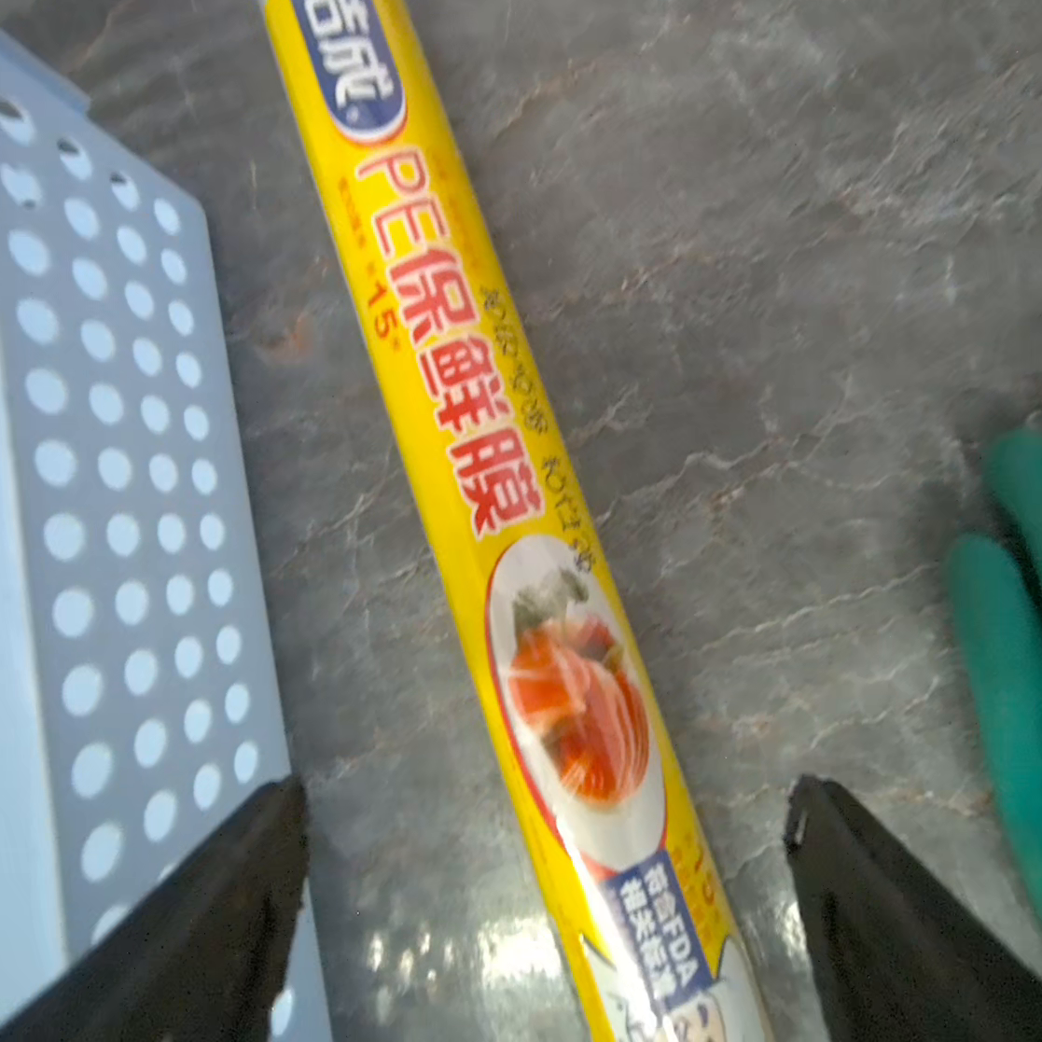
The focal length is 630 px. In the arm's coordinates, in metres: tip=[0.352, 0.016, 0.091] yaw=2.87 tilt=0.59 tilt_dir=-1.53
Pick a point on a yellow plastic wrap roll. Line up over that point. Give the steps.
Yellow plastic wrap roll: at (474, 447)
Where the gripper would land: (582, 737)
Gap right in the picture ≈ -0.025 m
Gap up in the picture ≈ 0.060 m
Picture right, in the arm's axes = (cos(yaw), sin(yaw)) = (cos(2.87), sin(2.87)) = (-0.963, 0.268)
Picture up, in the arm's axes = (-sin(yaw), cos(yaw)) = (-0.268, -0.963)
Move = gap right · picture right + gap up · picture up = -0.025 · (-0.963, 0.268) + 0.060 · (-0.268, -0.963) = (0.008, -0.064) m
Goal = tip + move = (0.352, 0.016) + (0.008, -0.064) = (0.360, -0.048) m
Distance to move = √(0.008² + (-0.064)²) = 0.064 m
Lined up to begin with (within 0.02 m)? 0.064 ≥ 0.02, so no
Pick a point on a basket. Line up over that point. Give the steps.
Basket: at (105, 465)
Where the gripper would land: (582, 737)
Gap right in the picture ≈ -0.107 m
Gap up in the picture ≈ 0.054 m
Picture right, in the arm's axes = (cos(yaw), sin(yaw)) = (cos(2.87), sin(2.87)) = (-0.963, 0.268)
Picture up, in the arm's axes = (-sin(yaw), cos(yaw)) = (-0.268, -0.963)
Move = gap right · picture right + gap up · picture up = -0.107 · (-0.963, 0.268) + 0.054 · (-0.268, -0.963) = (0.089, -0.081) m
Goal = tip + move = (0.352, 0.016) + (0.089, -0.081) = (0.441, -0.065) m
Distance to move = √(0.089² + (-0.081)²) = 0.120 m
Lined up to begin with (within 0.02 m)? 0.120 ≥ 0.02, so no
